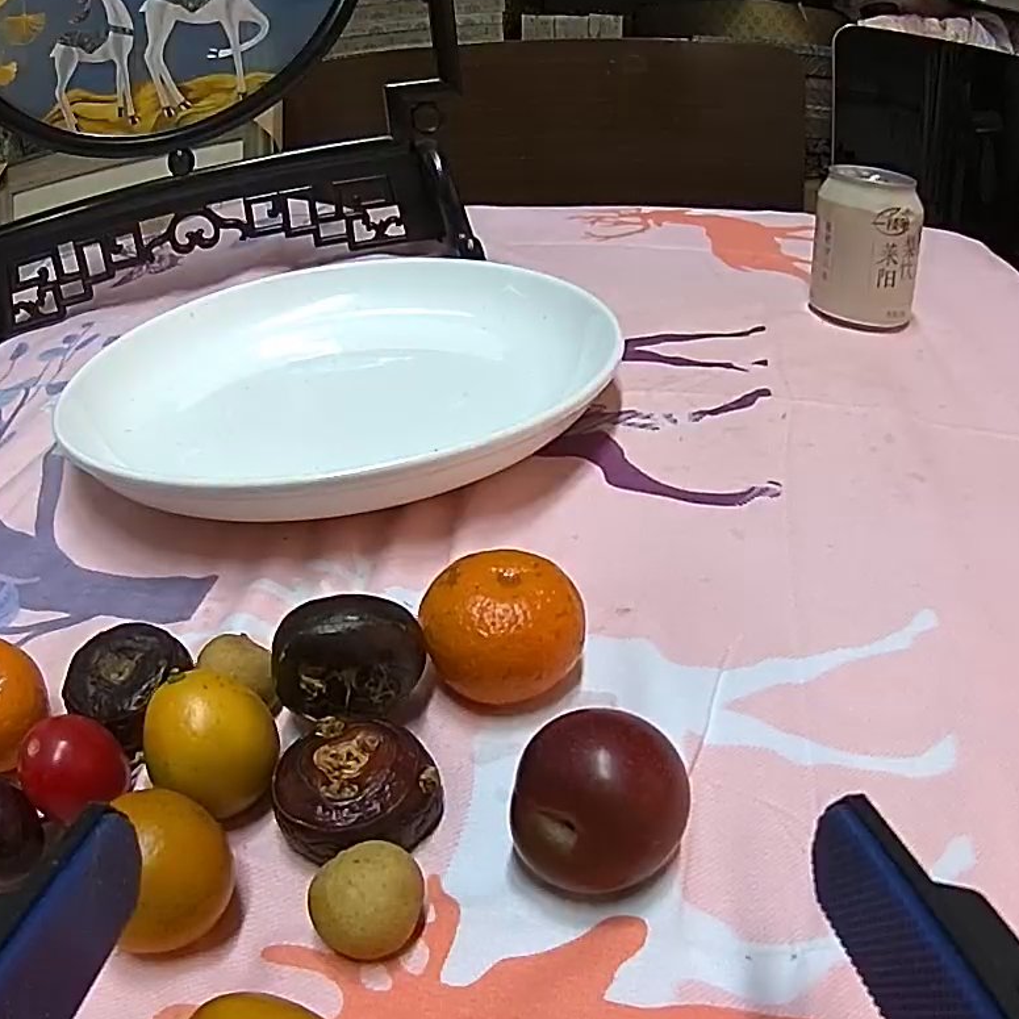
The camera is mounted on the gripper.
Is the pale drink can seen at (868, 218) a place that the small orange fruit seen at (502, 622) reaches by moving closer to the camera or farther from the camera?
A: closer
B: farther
B: farther
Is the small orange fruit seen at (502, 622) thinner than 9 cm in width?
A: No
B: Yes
B: Yes
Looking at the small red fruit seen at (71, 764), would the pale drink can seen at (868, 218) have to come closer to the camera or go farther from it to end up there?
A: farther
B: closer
B: closer
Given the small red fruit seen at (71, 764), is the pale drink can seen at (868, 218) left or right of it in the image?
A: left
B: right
B: right
